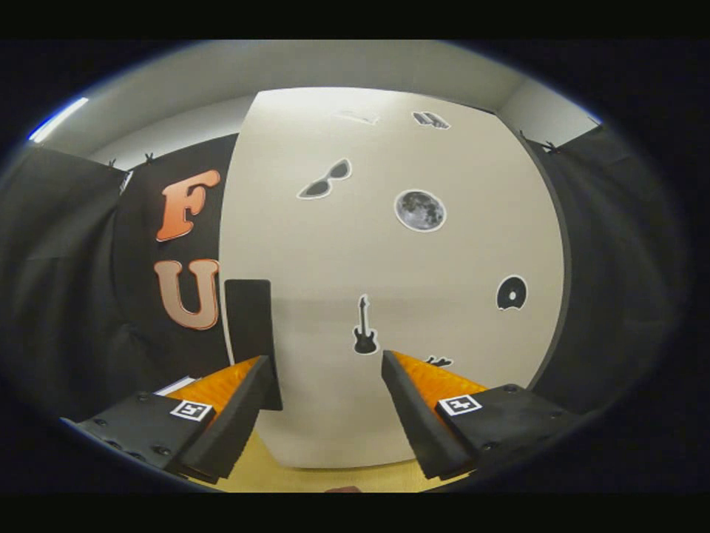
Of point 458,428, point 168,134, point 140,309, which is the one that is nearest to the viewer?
point 458,428

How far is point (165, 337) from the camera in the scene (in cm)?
69.6

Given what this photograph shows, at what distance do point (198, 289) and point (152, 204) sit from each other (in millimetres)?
520

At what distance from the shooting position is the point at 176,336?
2.282ft

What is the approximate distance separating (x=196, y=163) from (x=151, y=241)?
41.0 centimetres

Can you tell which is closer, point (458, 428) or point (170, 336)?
point (458, 428)

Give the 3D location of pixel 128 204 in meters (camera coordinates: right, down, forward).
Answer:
(-1.050, -0.362, 0.728)

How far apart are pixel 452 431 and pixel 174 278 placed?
3.063 ft

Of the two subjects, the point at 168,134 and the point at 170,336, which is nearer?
the point at 170,336

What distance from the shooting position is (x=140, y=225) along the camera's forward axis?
720 mm

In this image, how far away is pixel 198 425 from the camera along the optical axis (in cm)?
5.4

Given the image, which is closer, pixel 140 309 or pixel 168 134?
pixel 140 309

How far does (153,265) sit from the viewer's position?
2.315 ft

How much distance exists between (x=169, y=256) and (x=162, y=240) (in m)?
0.094

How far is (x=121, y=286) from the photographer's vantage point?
0.684 m

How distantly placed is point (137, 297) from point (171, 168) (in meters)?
0.674

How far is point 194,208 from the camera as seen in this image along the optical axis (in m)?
0.716

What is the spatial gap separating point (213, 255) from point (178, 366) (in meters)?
0.554

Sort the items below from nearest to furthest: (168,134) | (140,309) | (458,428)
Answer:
(458,428) < (140,309) < (168,134)

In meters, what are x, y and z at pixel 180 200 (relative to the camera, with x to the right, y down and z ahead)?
(-0.656, -0.303, 0.724)

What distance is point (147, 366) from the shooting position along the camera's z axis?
2.224 feet

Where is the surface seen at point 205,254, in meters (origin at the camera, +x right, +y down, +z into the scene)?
(-0.491, -0.052, 0.696)

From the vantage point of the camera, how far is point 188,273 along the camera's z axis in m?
0.696
